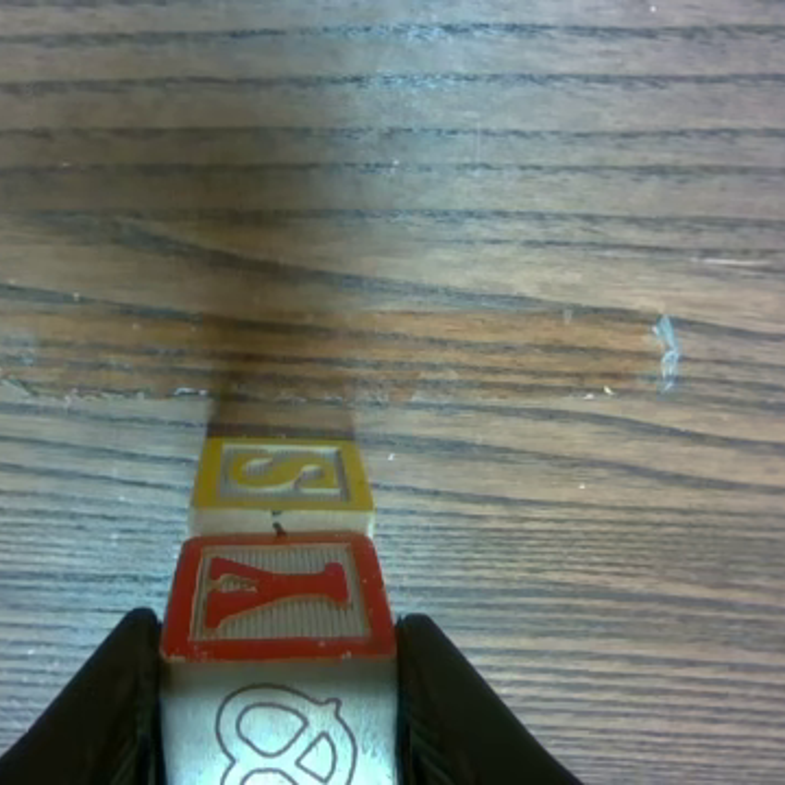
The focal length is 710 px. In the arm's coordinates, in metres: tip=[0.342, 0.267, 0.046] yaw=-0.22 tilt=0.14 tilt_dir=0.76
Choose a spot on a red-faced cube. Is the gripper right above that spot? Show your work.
Red-faced cube: pixel (275, 592)
Spot straight below the gripper: (299, 649)
Offset right in the picture ≈ -0.003 m
Offset up in the picture ≈ 0.009 m
Picture right, in the arm's axes = (cos(yaw), sin(yaw)) = (cos(-0.22), sin(-0.22)) = (0.976, -0.218)
Picture up, in the arm's axes = (-sin(yaw), cos(yaw)) = (0.218, 0.976)
Move = offset right × picture right + offset up × picture up = -0.003 × (0.976, -0.218) + 0.009 × (0.218, 0.976) = (-0.001, 0.009) m
Goal = tip + move = (0.342, 0.267) + (-0.001, 0.009) = (0.341, 0.276) m
Distance to move = √((-0.001)² + 0.009²) = 0.009 m
Lined up (within 0.02 m)? 0.009 < 0.02, so yes
